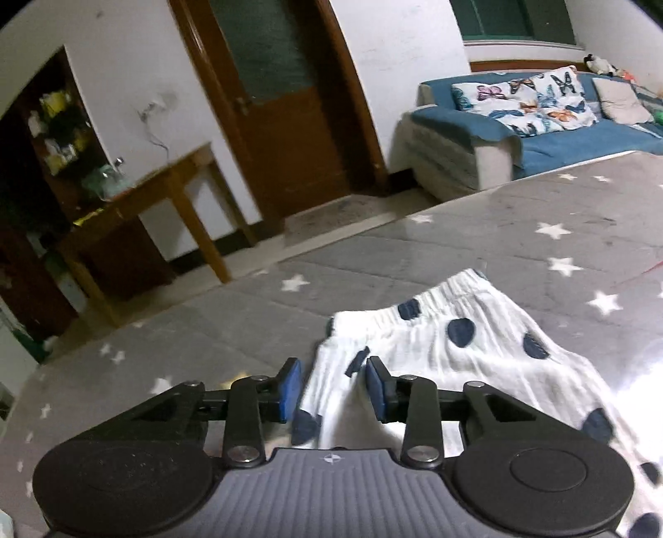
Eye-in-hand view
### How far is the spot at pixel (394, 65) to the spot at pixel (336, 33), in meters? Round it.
0.40

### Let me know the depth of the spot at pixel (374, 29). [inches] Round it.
52

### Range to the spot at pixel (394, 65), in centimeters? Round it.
147

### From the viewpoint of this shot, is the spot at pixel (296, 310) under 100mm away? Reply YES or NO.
NO.

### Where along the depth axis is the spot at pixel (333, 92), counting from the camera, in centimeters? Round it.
165

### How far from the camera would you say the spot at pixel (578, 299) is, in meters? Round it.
0.15

